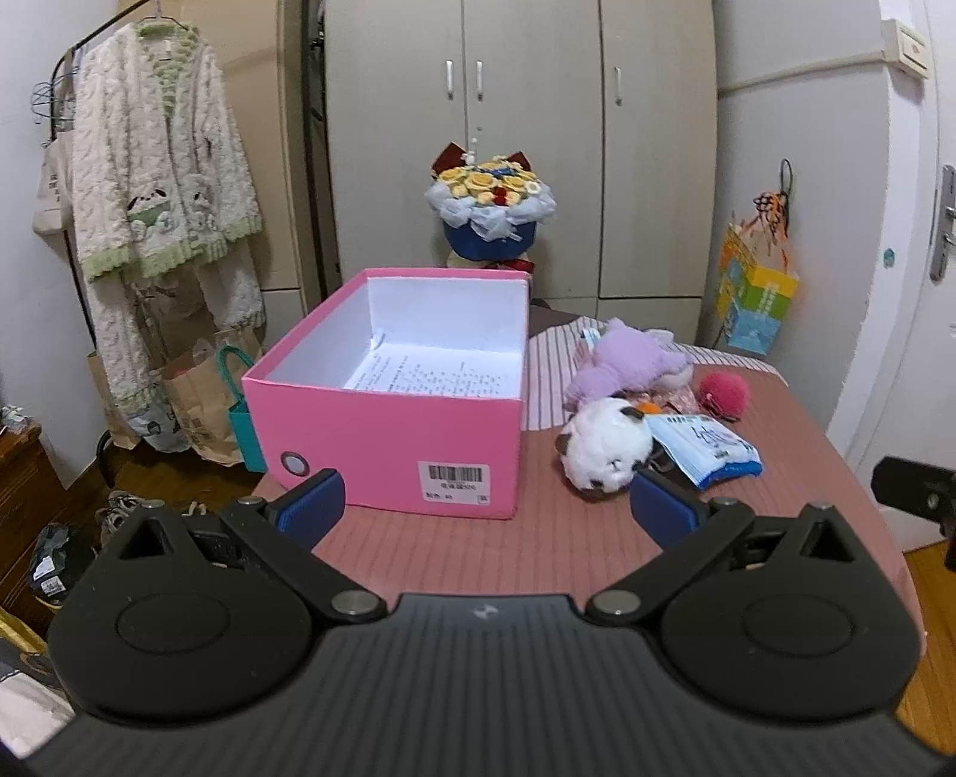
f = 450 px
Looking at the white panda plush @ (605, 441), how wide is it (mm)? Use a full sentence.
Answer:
The white panda plush @ (605, 441) is approximately 72 mm in width.
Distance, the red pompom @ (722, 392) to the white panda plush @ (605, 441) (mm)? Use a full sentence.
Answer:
The red pompom @ (722, 392) and the white panda plush @ (605, 441) are 200 mm apart.
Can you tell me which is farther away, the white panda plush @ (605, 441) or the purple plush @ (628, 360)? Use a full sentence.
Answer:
For the white panda plush @ (605, 441) versus the purple plush @ (628, 360), the deeper object is the purple plush.
